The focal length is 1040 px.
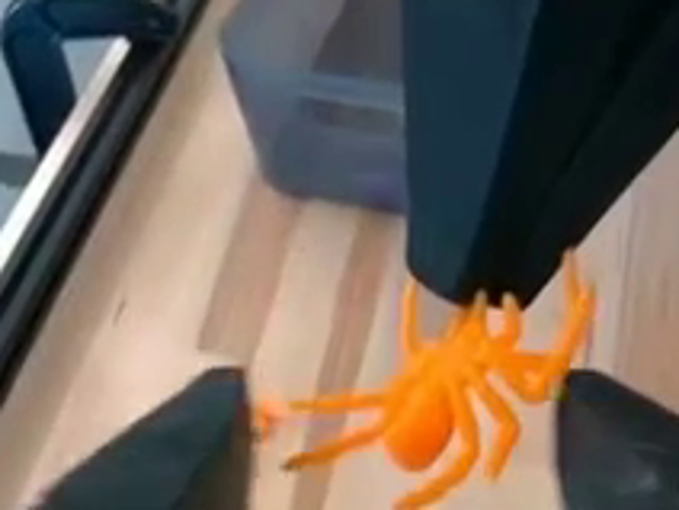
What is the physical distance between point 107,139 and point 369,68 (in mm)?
140

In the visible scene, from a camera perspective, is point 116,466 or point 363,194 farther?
point 363,194

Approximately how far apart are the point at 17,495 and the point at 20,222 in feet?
0.459

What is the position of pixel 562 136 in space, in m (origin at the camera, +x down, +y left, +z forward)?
(-0.012, -0.022, 0.103)

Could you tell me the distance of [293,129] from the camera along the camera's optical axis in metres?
0.464

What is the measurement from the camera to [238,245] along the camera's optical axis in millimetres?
475

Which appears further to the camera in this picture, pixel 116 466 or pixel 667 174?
pixel 667 174

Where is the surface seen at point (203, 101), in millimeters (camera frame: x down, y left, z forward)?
(-81, 72, 544)

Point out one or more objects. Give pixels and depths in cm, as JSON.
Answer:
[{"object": "small orange plastic spider", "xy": [433, 402], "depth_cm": 10.7}]

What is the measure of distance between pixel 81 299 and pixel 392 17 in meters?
0.237

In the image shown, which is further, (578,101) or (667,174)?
(667,174)

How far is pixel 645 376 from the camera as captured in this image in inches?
16.23

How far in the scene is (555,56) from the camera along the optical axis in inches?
3.87

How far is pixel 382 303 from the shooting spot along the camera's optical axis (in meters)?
0.446

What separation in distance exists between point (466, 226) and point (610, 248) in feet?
1.203

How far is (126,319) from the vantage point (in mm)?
450

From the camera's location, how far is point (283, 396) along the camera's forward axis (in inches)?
16.45

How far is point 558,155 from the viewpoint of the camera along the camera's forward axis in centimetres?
10.4
